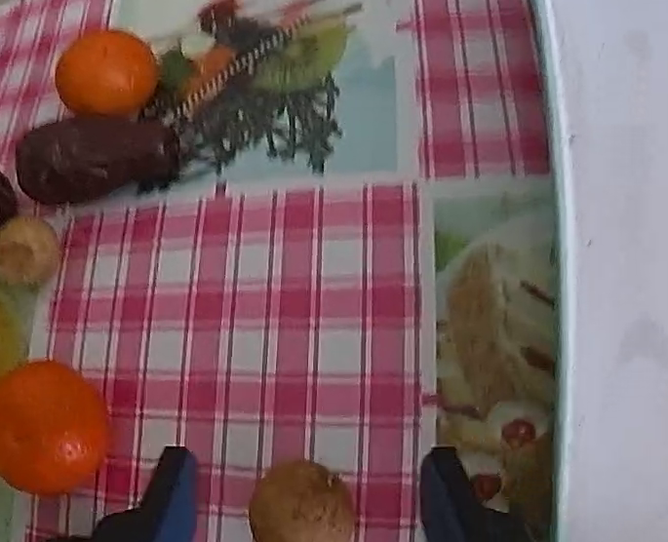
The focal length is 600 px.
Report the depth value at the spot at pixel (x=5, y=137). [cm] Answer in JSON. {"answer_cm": 21.8}
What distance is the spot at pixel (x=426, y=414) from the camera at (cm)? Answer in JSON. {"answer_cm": 14.9}
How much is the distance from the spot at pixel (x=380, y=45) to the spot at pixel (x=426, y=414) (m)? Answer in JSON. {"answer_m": 0.120}
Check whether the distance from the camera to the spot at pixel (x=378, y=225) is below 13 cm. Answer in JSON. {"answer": false}
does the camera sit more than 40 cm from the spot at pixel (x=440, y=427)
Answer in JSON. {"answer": false}
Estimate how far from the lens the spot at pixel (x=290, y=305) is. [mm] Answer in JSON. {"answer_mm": 166}
